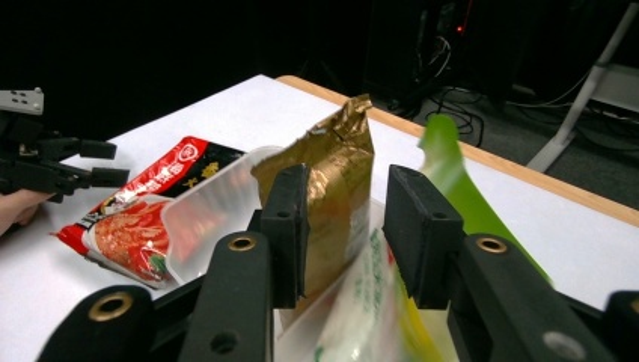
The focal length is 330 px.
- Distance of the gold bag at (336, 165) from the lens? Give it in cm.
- 14.7 cm, roughly.
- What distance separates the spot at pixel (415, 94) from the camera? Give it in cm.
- That's 171.4 cm.
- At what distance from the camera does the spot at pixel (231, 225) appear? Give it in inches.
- Roughly 13.6 in from the viewpoint.
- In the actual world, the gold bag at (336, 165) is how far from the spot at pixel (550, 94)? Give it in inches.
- Looks like 76.6 in.
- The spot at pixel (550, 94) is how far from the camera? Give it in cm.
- I'd say 164.4 cm.
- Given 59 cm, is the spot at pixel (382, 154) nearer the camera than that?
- yes
